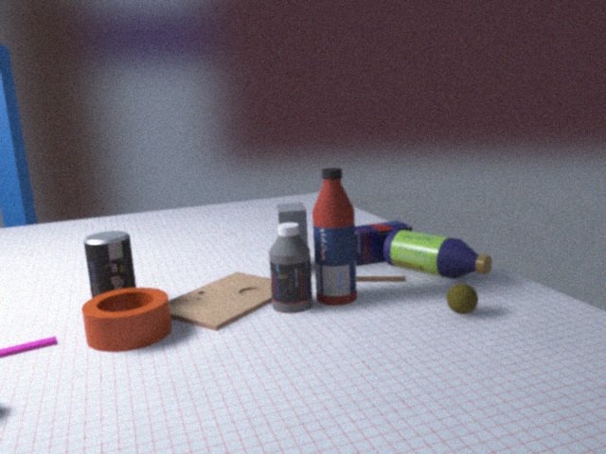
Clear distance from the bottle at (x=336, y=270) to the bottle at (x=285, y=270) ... 1 centimeter
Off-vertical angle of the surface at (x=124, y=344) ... 0°
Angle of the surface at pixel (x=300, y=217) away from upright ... 0°
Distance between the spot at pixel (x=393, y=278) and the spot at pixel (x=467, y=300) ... 18 centimeters
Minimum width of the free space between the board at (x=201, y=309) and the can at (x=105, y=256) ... 2 centimeters
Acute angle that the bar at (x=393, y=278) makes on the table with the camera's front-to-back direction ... 82°
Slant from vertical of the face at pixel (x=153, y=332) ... 0°
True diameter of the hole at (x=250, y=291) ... 4 centimeters
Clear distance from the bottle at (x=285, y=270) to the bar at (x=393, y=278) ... 10 centimeters
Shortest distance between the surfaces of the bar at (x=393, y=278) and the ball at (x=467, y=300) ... 13 centimeters
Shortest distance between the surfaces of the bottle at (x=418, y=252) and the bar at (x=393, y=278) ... 3 centimeters
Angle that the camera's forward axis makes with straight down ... 76°
